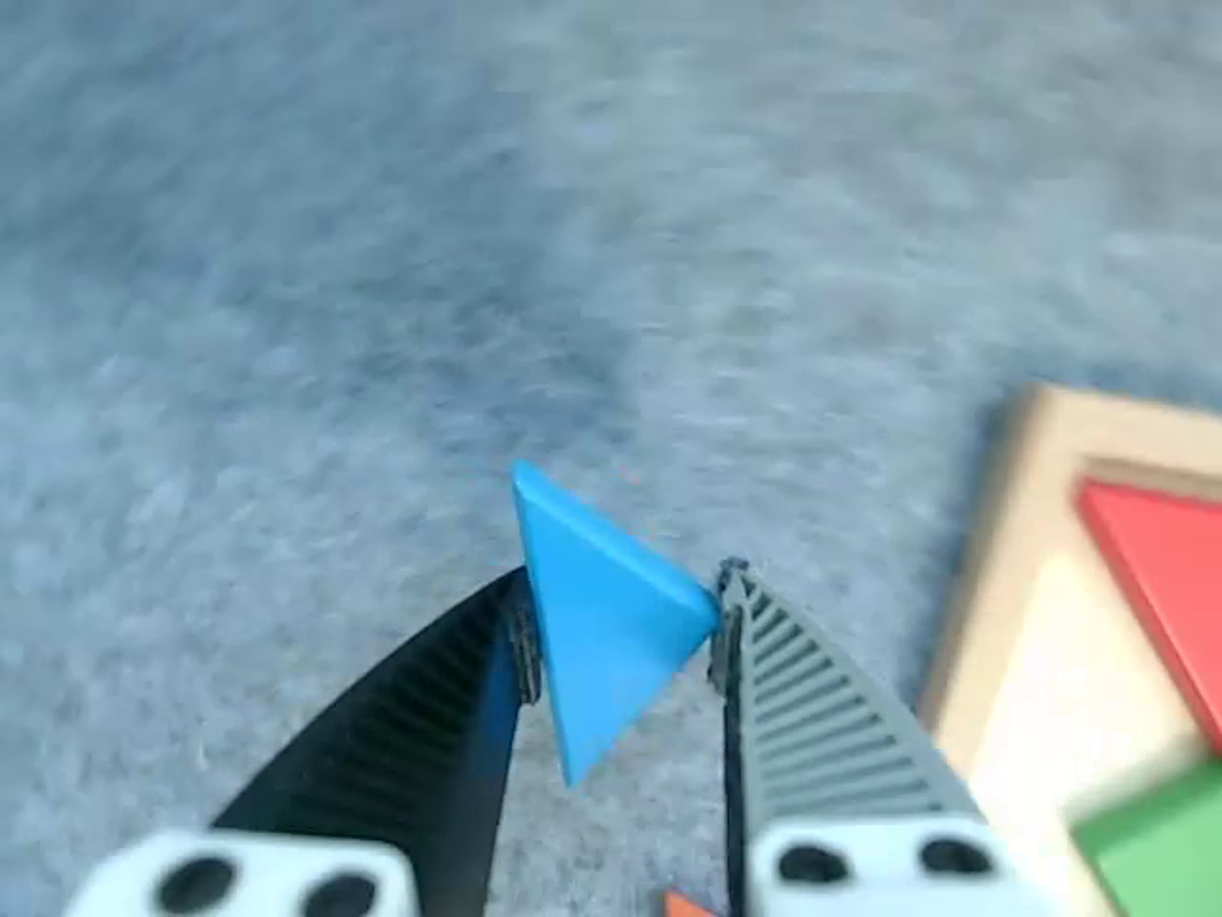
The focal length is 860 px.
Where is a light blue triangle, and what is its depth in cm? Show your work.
Location: (602, 618)
Opposite edges: (539, 623), (706, 592)
Size in pixels = sqrt((706 - 539)**2 + (623 - 592)**2) = 170 px
True size ~ 2.4 cm
Distance from the camera = focal length * true size / size in pixels = 860 * 2.4 / 170 = 12.1 cm
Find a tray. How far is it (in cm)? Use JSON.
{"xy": [993, 585], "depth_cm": 14.9}
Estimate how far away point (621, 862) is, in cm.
17.3
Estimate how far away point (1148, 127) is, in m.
0.136
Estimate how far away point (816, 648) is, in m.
0.105
